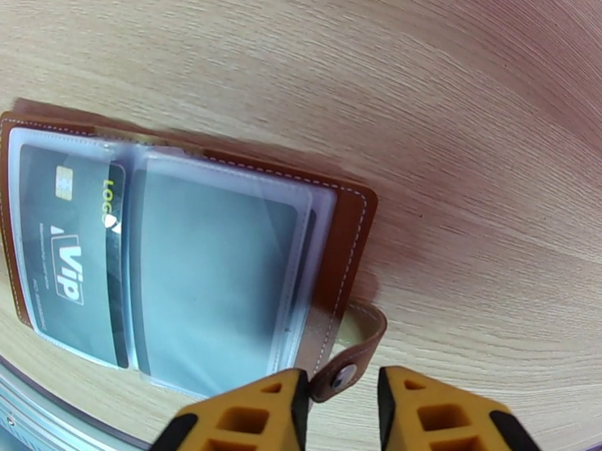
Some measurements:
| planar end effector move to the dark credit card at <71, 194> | 9 cm left, 5 cm up. |
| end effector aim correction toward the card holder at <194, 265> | 5 cm left, 2 cm up. |
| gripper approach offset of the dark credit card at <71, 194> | 2 cm. |
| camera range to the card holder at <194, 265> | 10 cm. |
